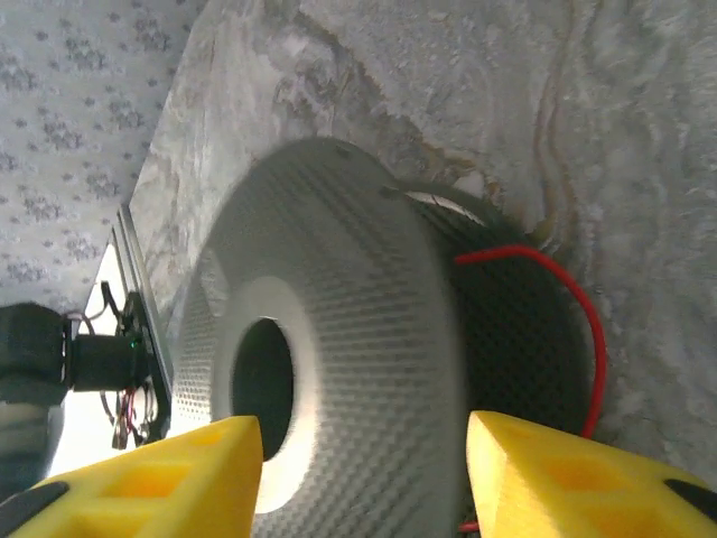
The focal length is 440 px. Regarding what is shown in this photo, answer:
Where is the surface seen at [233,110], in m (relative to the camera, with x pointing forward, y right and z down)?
(0.414, -0.120, -0.151)

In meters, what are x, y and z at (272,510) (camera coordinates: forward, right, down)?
(0.147, -0.029, 0.081)

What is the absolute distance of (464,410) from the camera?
0.106m

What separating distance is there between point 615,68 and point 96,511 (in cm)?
19.5

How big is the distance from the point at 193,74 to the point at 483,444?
562mm

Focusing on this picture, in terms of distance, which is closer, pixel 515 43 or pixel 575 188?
pixel 575 188

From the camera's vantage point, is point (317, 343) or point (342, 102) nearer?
point (317, 343)

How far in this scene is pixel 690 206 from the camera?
135 millimetres

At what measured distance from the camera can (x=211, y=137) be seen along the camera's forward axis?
447mm

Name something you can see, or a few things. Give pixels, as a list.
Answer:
- red cable (599, 350)

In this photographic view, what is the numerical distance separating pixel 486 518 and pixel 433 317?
0.158 feet

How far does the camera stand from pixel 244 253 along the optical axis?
0.192 metres

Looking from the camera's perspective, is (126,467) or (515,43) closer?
(126,467)

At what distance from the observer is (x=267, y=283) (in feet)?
0.575

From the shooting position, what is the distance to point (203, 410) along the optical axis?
0.204 metres

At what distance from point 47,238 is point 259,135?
19.77 inches

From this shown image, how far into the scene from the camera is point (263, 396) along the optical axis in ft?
0.586

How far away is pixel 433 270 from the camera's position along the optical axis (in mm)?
119
